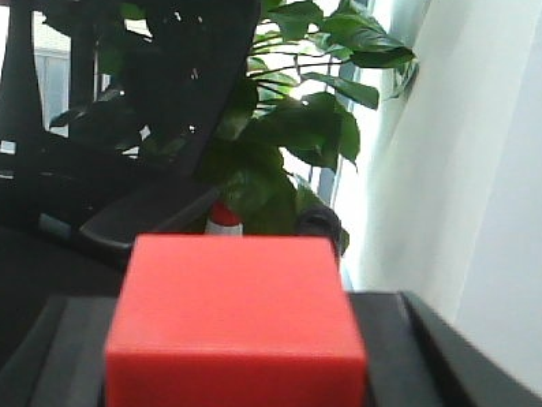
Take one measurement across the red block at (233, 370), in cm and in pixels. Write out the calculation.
Real size ≈ 3.2 cm
Opposite edges: (107, 370), (365, 370)
Size in the image = 365 − 107 = 258 px
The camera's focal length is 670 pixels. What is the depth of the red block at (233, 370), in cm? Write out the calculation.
Depth = focal length × real size / size in the image = 670 × 3.2 / 258 = 8.3 cm
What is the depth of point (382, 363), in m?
0.09
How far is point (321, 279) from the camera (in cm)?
9.5
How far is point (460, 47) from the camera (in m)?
1.26
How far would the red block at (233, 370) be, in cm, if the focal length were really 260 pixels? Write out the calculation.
Depth = focal length × real size / size in the image = 260 × 3.2 / 258 = 3.2 cm
